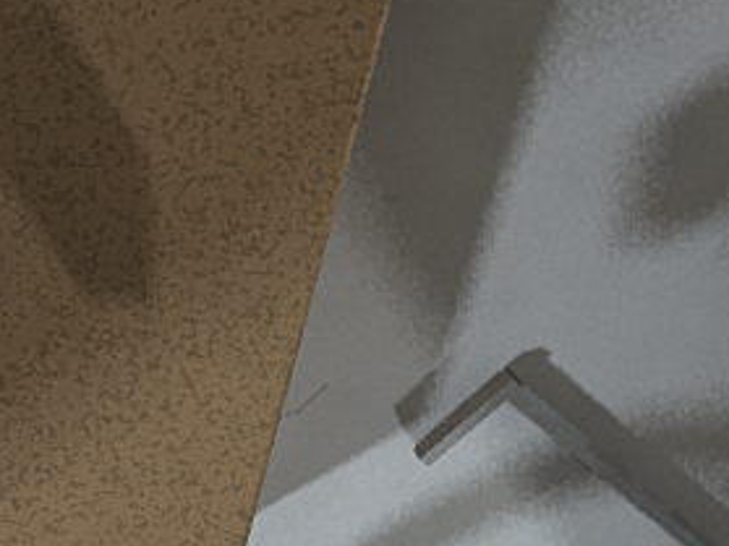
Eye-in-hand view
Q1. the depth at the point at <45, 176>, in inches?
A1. 4.8

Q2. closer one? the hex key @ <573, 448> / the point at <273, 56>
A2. point at <273, 56>

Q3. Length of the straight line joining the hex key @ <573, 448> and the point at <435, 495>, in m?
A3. 0.024

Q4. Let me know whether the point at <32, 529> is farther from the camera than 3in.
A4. yes

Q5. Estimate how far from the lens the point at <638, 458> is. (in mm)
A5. 179

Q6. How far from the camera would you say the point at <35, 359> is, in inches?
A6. 5.2

